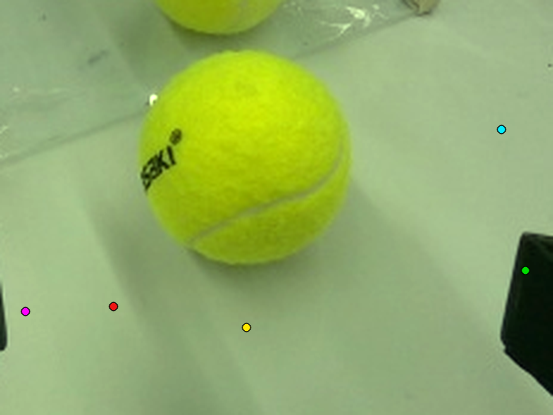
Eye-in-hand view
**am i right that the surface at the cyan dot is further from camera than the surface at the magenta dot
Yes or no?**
yes

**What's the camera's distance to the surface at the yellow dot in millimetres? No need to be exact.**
172

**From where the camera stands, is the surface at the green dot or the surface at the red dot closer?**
surface at the green dot

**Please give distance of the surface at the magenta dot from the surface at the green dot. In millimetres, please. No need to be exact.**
145

